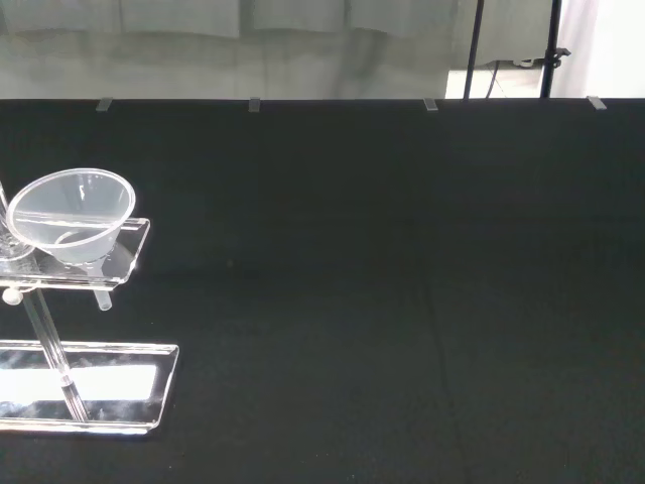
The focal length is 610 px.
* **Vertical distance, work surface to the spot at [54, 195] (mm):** 211
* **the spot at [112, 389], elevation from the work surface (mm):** 0
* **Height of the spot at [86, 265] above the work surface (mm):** 180
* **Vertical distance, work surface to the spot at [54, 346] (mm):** 59
